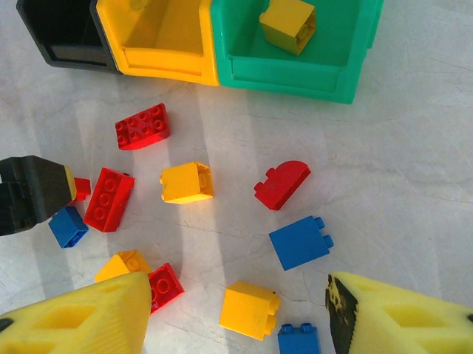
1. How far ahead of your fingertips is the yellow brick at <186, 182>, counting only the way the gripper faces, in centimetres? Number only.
17.1
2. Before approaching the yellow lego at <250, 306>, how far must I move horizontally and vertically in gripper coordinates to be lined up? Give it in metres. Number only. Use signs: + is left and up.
(-0.012, -0.125)
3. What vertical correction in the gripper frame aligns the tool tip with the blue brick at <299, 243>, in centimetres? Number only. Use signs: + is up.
-7.5
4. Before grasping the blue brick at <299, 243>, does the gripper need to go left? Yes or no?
no
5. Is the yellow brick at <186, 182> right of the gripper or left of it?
left
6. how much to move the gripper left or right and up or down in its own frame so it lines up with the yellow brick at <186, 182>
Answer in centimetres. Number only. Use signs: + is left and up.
(4.5, -5.0)
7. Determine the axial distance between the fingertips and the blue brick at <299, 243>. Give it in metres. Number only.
0.114
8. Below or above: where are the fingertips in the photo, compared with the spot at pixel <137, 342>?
above
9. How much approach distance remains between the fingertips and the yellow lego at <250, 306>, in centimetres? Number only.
9.7
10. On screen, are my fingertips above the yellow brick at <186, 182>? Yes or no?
no
